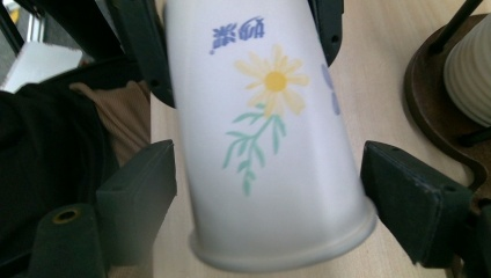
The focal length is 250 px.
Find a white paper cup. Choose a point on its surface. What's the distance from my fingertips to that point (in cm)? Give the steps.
Where the fingertips would meet: at (264, 158), depth ≈ 11.2 cm
White paper cup: at (284, 211), depth ≈ 6.8 cm
Ahead = object depth - fingertip depth = 6.8 - 11.2 = -4.4 cm
Right of the fingertips ≈ 0.2 cm
Down from the fingertips ≈ 1.1 cm
Distance = √(ahead² + right² + down²) = √((-4.4)² + 0.2² + 1.1²) = 4.5 cm
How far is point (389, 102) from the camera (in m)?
0.172
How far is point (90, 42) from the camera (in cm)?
40.7
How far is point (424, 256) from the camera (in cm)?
6.3
